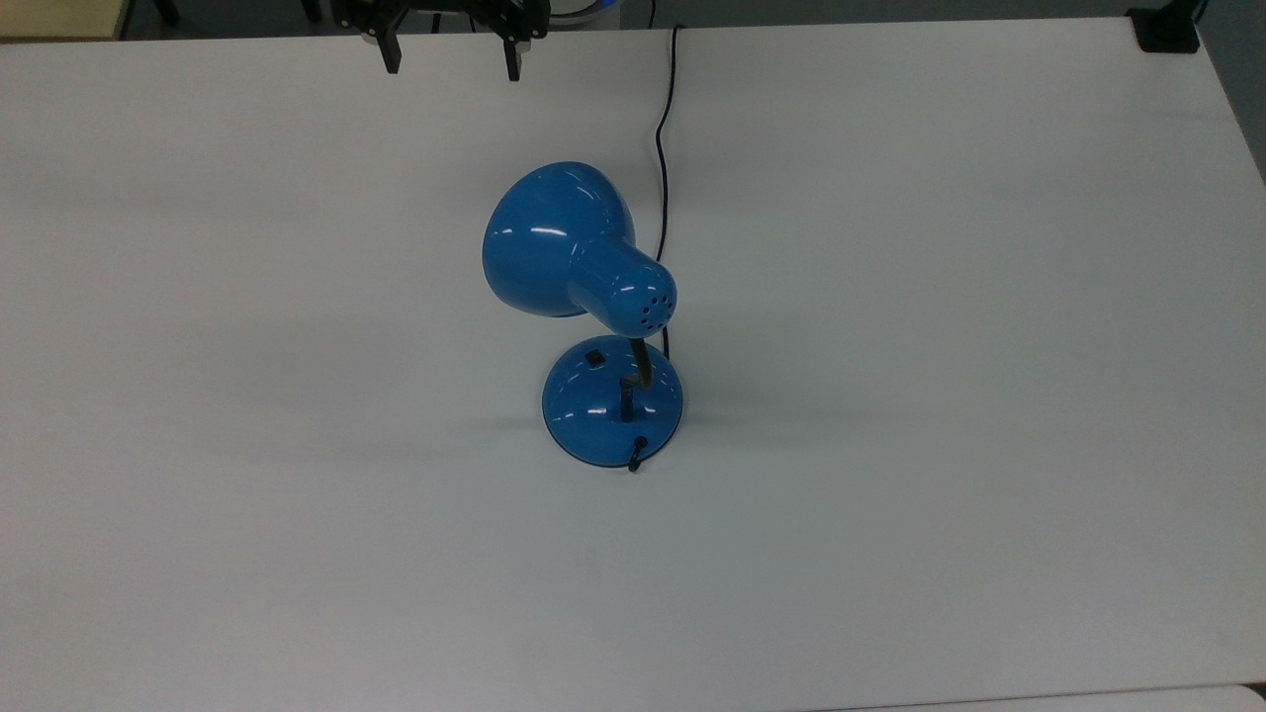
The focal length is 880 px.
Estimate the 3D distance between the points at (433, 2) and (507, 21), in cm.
5.1
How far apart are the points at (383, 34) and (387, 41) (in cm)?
0.7
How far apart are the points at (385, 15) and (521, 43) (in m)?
0.096
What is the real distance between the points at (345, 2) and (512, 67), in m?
0.122
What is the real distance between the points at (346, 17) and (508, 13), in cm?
11.3
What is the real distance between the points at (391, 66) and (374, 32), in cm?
3.5
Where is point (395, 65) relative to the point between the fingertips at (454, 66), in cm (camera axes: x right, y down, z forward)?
-4.4, 0.1, -0.7
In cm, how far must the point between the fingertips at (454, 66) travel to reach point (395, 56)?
4.4
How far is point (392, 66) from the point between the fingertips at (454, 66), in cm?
4.6
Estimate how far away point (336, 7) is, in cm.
61.5
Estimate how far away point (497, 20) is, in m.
0.614
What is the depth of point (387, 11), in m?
0.608
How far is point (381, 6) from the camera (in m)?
0.605
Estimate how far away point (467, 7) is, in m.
0.601
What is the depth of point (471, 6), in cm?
60.0
